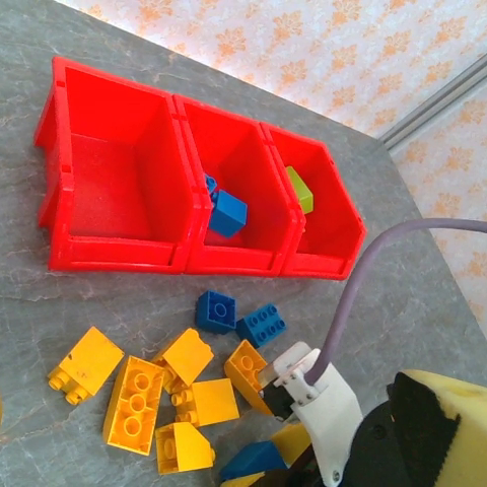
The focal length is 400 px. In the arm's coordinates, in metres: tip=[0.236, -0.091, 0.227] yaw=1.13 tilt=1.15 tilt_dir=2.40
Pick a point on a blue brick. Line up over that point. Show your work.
Blue brick: at (259, 457)
Going straight down, the gripper lands at: (4, 469)
Error right in the picture: about 0.179 m
Error up in the picture: about 0.015 m
Picture right, in the arm's axes = (cos(yaw), sin(yaw)) = (cos(1.13), sin(1.13)) = (0.427, 0.904)
Picture up, in the arm's axes = (-sin(yaw), cos(yaw)) = (-0.904, 0.427)
Move = error right * picture right + error up * picture up = 0.179 * (0.427, 0.904) + 0.015 * (-0.904, 0.427) = (0.063, 0.168) m
Target = tip + move = (0.236, -0.091) + (0.063, 0.168) = (0.299, 0.077) m
Length of the move = sqrt(0.063^2 + 0.168^2) = 0.179 m
Lined up already (within 0.02 m)? 0.179 >= 0.02, so no
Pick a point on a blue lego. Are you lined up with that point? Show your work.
Blue lego: at (264, 325)
Going straight down, the gripper lands at: (4, 469)
Error right in the picture: about 0.211 m
Error up in the picture: about 0.136 m
Picture right, in the arm's axes = (cos(yaw), sin(yaw)) = (cos(1.13), sin(1.13)) = (0.427, 0.904)
Picture up, in the arm's axes = (-sin(yaw), cos(yaw)) = (-0.904, 0.427)
Move = error right * picture right + error up * picture up = 0.211 * (0.427, 0.904) + 0.136 * (-0.904, 0.427) = (-0.033, 0.249) m
Target = tip + move = (0.236, -0.091) + (-0.033, 0.249) = (0.203, 0.158) m
Length of the move = sqrt((-0.033)^2 + 0.249^2) = 0.251 m
Lined up (within 0.02 m)? 0.251 >= 0.02, so no
